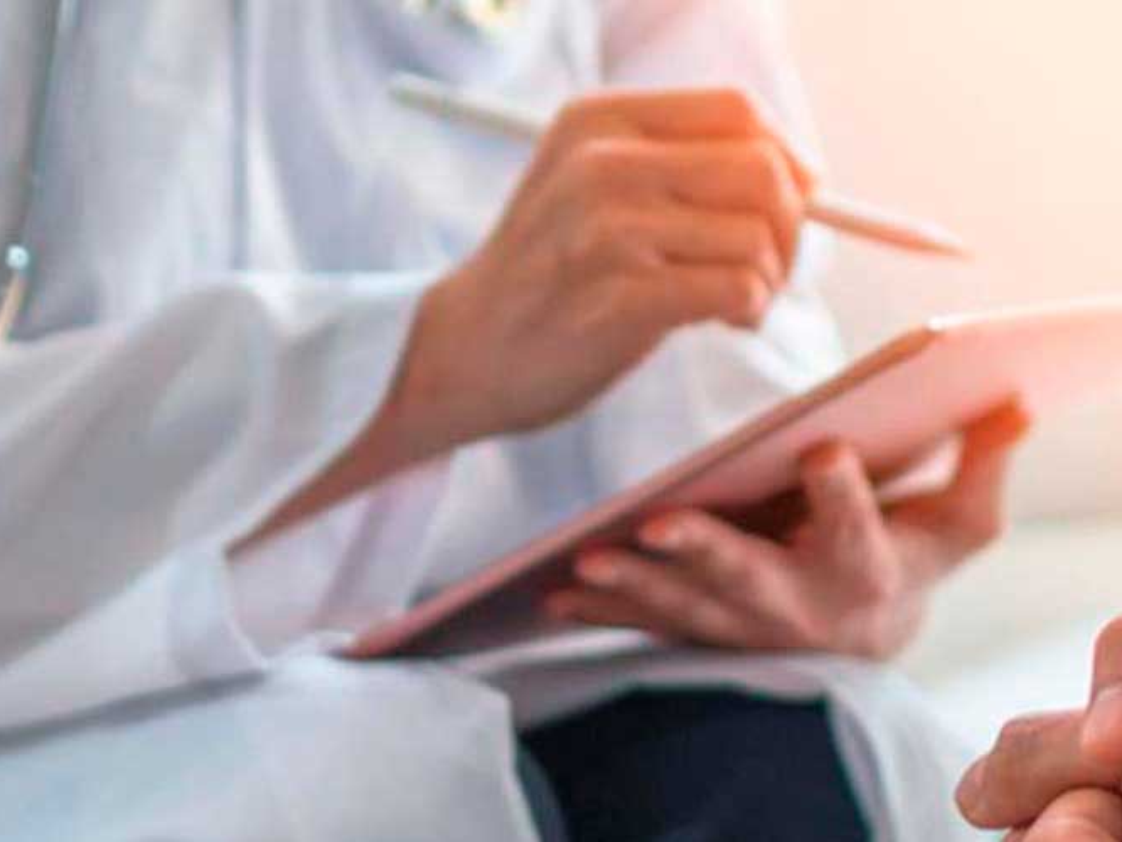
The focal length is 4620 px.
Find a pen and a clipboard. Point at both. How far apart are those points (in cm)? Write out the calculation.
Pen: at (814, 206), depth ≈ 110.9 cm
Clipboard: at (836, 410), depth ≈ 104.2 cm
Gap in the image plane ≈ 5.0 cm
Depth gap = 110.9 - 104.2 = 6.7 cm
Straight-line distance = √(gap in the image plane² + depth gap²) = √(5.0² + 6.7²) = 8.4 cm
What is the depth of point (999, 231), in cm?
150.1
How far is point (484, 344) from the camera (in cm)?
106.3
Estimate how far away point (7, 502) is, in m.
1.04
